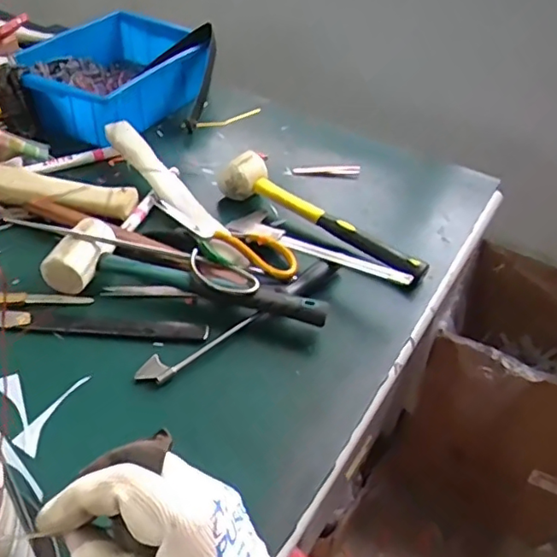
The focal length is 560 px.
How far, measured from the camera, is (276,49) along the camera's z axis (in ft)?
4.978

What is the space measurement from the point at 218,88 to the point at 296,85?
265 millimetres

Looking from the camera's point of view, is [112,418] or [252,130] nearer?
[112,418]

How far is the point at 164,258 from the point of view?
23.51 inches

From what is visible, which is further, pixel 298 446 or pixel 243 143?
pixel 243 143

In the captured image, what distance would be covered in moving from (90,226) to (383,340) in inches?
13.05

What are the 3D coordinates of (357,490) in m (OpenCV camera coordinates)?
(0.160, 0.429, 1.138)

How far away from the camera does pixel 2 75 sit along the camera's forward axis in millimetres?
780

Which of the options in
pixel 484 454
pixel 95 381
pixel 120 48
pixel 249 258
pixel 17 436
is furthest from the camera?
pixel 484 454

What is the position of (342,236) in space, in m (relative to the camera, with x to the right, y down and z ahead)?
(0.077, -0.050, 0.670)

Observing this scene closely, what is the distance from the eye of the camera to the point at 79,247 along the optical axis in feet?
1.858

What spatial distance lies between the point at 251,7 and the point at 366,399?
1.286 meters

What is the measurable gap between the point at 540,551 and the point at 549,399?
0.447 metres

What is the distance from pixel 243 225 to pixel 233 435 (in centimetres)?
29.9

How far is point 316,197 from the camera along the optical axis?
80.8cm

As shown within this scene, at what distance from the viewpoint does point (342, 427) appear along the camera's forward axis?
48.9 centimetres

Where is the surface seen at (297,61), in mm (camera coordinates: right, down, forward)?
(51, -574, 1486)

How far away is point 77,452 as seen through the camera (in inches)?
17.90

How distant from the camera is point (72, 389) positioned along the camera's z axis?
49.6cm

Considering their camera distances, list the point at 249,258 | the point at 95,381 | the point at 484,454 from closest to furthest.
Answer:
1. the point at 95,381
2. the point at 249,258
3. the point at 484,454

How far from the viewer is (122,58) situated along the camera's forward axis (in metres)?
1.023

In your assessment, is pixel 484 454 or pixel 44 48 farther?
pixel 484 454

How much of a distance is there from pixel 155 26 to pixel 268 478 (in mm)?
832
